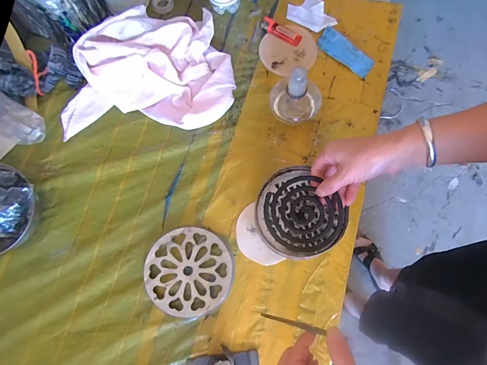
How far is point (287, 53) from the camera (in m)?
0.558
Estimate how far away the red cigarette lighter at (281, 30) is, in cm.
56.7
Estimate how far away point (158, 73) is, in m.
0.479
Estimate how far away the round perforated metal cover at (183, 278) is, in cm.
48.1
